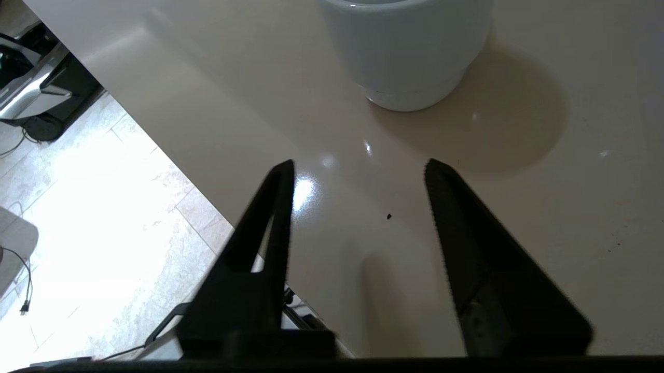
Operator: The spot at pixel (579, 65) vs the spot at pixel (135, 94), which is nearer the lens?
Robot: the spot at pixel (579, 65)
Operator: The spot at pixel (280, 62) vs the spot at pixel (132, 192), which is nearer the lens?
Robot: the spot at pixel (280, 62)
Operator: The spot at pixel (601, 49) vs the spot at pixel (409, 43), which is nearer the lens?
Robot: the spot at pixel (409, 43)
